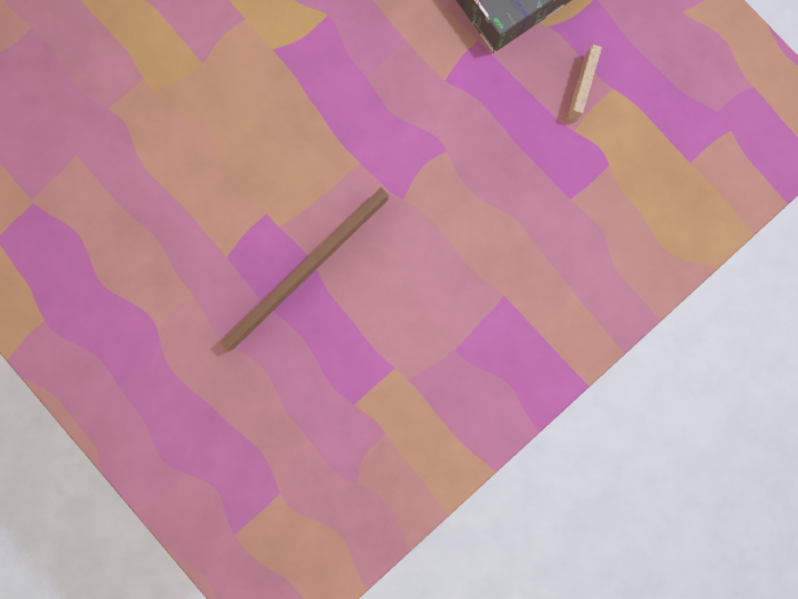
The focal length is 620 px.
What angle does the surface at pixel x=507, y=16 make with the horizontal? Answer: 0 degrees
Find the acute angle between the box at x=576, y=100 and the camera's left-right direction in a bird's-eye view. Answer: 73 degrees
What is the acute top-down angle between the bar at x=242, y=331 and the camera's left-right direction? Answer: 44 degrees
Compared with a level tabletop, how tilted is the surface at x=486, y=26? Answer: 89 degrees
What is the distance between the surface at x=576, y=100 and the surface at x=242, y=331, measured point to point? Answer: 14 inches
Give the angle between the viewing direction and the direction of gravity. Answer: 4 degrees
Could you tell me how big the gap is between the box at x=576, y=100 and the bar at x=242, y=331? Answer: 7 inches
